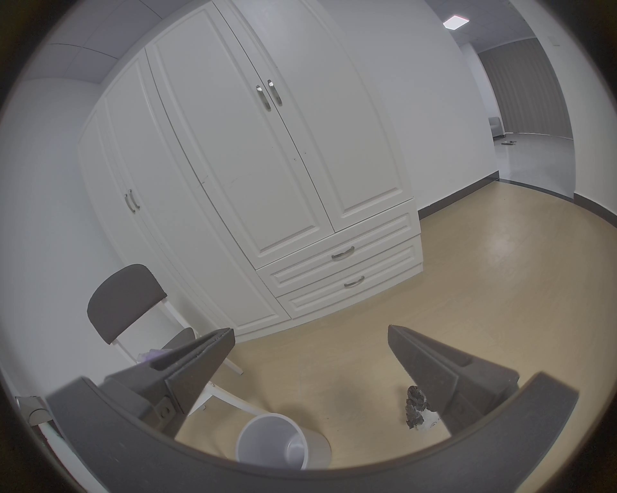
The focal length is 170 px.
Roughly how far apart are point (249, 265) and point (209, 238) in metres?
0.218

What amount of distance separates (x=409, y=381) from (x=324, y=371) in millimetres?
355

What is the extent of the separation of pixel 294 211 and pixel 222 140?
1.301ft

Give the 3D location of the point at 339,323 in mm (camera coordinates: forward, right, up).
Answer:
(824, 162, -404)

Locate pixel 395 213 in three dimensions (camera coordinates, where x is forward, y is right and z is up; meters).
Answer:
(0.677, 0.381, 0.147)

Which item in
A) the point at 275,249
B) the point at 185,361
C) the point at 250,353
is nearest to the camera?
the point at 185,361

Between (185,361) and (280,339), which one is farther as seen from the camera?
(280,339)

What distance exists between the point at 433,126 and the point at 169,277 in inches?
82.50

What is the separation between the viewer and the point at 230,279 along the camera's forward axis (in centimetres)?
76.2

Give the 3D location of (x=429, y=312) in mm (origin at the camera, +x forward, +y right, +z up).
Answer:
(625, 550, -296)

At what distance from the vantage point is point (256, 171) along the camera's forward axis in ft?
1.908

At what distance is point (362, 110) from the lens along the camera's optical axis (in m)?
0.507

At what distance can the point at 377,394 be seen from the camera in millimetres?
452

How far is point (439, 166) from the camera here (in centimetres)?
108.7

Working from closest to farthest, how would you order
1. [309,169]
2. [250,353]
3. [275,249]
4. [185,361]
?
1. [185,361]
2. [309,169]
3. [275,249]
4. [250,353]

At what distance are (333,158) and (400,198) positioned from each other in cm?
33.4

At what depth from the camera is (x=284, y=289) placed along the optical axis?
0.801 meters

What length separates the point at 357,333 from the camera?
0.725 m

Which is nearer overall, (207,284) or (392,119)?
(207,284)

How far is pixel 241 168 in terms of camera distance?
1.873ft

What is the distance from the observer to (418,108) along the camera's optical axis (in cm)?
89.6

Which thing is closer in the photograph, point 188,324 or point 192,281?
point 188,324

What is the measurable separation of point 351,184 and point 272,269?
1.629ft
